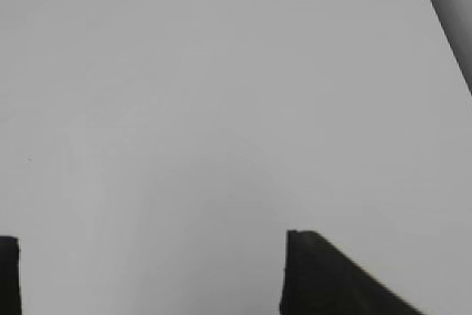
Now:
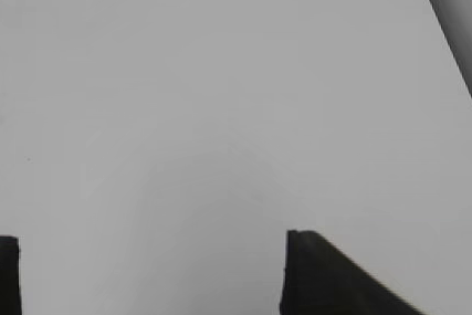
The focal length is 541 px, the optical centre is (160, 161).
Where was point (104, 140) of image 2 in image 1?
[104, 140]
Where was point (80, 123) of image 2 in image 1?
[80, 123]
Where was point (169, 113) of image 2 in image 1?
[169, 113]
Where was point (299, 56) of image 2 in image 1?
[299, 56]
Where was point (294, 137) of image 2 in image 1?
[294, 137]
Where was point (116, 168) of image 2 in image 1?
[116, 168]
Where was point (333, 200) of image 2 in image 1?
[333, 200]
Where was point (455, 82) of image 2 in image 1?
[456, 81]
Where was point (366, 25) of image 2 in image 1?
[367, 25]
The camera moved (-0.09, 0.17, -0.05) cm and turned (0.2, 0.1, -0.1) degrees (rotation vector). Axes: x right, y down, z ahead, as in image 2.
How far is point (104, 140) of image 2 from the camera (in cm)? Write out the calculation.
Same point in image 1: (104, 140)
Lens distortion: small
Corrected for the turn = (104, 140) rotated by (-0.2, -0.1, 0.1) degrees = (103, 142)
Disparity in y = 142 - 140 = 2 px, too small to triangulate
Depth by eye ≈ 42.2 cm
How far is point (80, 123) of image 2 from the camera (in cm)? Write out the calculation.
Same point in image 1: (80, 123)
Lens distortion: small
Corrected for the turn = (80, 123) rotated by (-0.2, -0.1, 0.1) degrees = (79, 125)
Disparity in y = 125 - 123 = 2 px, too small to triangulate
Depth by eye ≈ 43.2 cm
